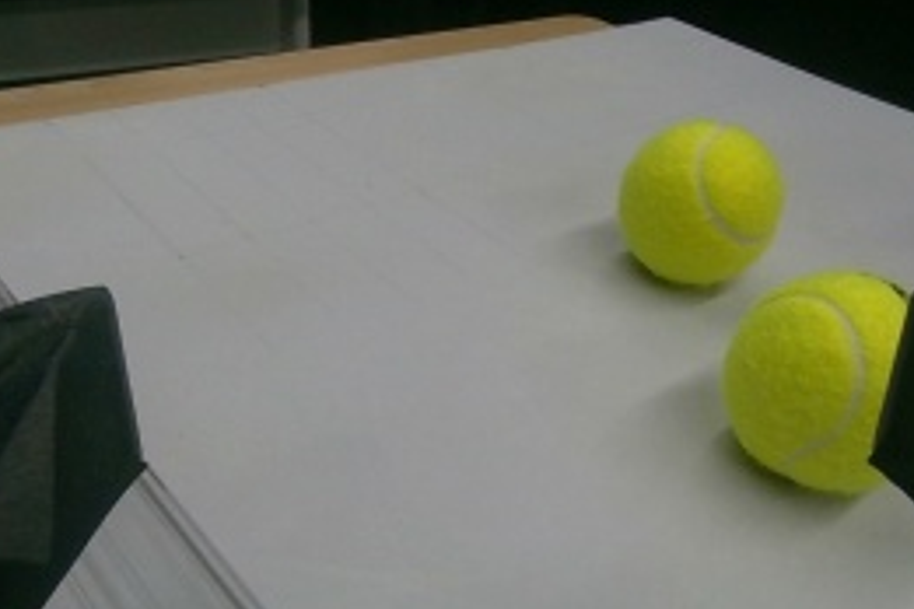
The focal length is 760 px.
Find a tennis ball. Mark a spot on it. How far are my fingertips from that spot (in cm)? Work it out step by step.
Where the fingertips would meet: pixel (506, 331), depth ≈ 10.8 cm
Tennis ball: pixel (810, 355), depth ≈ 20.8 cm
Forward = object depth - fingertip depth = 20.8 - 10.8 = 10.0 cm
Right of the fingertips ≈ 8.8 cm
Down from the fingertips ≈ 0.2 cm
Distance = √(forward² + right² + down²) = √(10.0² + 8.8² + 0.2²) = 13.3 cm
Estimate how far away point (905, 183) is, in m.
0.455
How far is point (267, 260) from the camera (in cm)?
30.6
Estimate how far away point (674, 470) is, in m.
0.242
